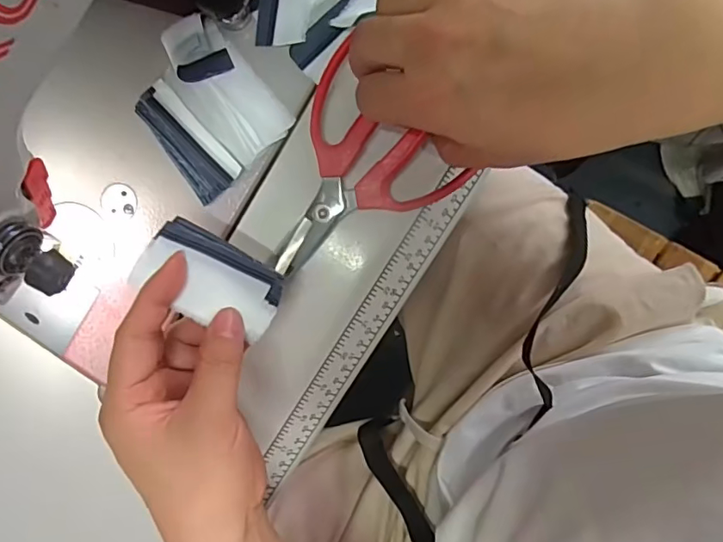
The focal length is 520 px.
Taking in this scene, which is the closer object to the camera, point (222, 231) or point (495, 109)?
point (495, 109)

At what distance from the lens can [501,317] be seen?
18.53 inches

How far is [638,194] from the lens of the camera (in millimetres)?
1070

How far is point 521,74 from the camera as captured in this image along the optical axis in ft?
0.702

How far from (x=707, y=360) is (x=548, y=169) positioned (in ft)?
2.326

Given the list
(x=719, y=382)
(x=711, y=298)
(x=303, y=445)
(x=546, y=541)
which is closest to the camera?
(x=546, y=541)

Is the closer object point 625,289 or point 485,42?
point 485,42

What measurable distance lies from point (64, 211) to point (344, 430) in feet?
1.265

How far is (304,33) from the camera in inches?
12.18

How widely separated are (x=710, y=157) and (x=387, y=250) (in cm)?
92.5

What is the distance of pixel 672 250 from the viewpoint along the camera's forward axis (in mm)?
614

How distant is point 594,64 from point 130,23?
0.258 metres

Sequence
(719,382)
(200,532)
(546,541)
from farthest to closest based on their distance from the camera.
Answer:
(719,382) > (546,541) > (200,532)

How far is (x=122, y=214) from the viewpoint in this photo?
0.331m

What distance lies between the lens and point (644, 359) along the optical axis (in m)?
0.436

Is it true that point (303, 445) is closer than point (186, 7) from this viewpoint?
No

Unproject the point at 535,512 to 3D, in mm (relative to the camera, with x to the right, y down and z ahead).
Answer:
(105, 148, 326)

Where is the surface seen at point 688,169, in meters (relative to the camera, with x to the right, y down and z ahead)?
(0.602, -0.189, 1.028)

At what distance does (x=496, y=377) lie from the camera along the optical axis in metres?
0.474

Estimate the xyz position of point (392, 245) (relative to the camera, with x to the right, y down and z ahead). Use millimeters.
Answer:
(19, -16, 326)

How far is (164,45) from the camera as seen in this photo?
1.001 ft

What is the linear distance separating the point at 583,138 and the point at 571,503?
211mm

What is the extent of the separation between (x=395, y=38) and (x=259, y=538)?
0.263 meters
